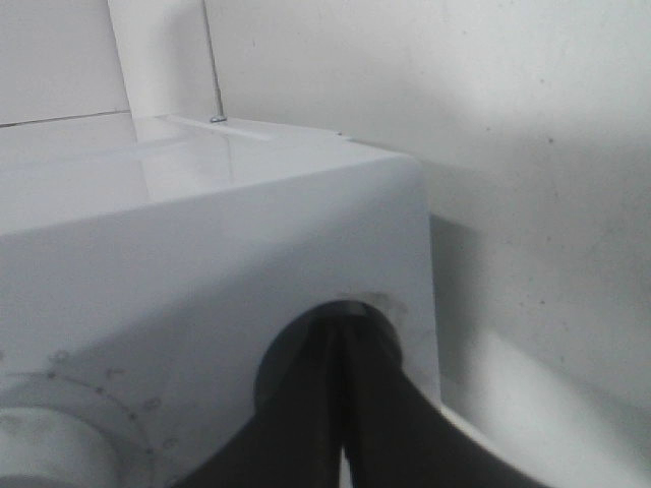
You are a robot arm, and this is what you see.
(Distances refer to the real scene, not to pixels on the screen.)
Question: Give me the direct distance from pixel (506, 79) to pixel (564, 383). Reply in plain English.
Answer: Around 6.6cm, point to point.

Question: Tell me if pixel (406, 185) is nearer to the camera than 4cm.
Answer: Nope.

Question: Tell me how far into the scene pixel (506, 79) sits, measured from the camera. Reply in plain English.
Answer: Approximately 10.8cm.

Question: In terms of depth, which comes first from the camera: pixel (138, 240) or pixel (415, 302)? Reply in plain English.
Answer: Should be pixel (138, 240).

